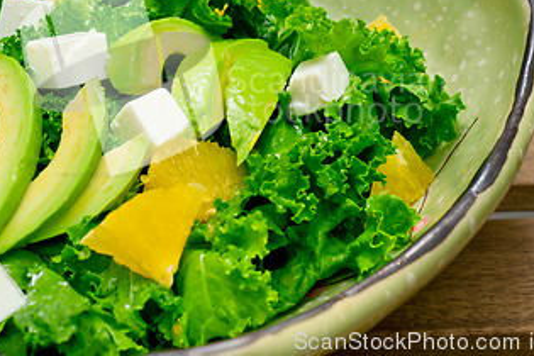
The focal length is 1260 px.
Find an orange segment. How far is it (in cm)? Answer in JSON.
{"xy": [148, 231], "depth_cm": 43.4}
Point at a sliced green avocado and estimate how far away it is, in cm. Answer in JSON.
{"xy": [9, 148], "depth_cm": 45.9}
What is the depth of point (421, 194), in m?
0.47
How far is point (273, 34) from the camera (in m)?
0.53
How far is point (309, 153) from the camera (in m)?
0.46
